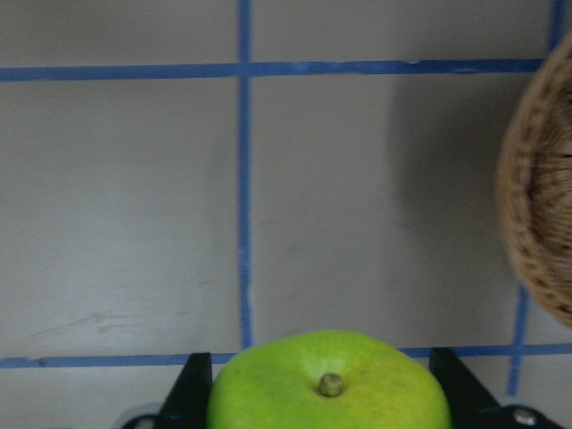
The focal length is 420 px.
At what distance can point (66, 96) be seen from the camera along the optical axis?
1.030 feet

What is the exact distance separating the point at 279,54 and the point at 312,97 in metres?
0.042

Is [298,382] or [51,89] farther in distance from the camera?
[51,89]

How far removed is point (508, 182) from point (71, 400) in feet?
1.301

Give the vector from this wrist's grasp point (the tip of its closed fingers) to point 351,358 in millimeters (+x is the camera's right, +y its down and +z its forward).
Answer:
(13, -1, 2)

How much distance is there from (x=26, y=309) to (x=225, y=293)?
0.165 m

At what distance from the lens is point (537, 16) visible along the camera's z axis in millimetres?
320

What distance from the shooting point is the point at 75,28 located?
12.00 inches

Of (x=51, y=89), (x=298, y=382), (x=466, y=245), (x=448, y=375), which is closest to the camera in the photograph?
(x=448, y=375)

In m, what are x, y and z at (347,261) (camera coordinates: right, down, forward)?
(0.050, 0.040, 0.354)

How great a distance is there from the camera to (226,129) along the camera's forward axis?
330 millimetres

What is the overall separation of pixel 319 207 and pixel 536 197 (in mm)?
167

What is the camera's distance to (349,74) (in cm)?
32.1

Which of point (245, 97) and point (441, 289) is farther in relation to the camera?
point (441, 289)

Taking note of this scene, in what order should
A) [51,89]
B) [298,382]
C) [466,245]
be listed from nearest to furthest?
1. [298,382]
2. [51,89]
3. [466,245]

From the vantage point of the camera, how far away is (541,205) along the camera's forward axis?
12.61 inches

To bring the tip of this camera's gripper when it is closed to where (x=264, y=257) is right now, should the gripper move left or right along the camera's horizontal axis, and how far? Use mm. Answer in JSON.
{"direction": "left", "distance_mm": 31}

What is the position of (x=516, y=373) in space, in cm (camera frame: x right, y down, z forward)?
(21.1, 14.6, 38.2)

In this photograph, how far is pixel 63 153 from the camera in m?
0.322

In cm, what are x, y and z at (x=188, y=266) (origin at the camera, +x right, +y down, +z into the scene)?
(-8.4, 4.4, 35.1)

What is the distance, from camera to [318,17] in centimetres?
31.4

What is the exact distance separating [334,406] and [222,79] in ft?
0.843

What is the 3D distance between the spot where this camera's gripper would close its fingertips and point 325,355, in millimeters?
6

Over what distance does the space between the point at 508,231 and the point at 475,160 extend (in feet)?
0.263

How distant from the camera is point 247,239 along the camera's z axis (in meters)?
0.349

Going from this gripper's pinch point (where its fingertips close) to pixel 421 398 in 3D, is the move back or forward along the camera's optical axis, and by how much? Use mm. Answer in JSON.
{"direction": "back", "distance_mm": 25}

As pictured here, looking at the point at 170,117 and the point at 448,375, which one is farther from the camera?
the point at 170,117
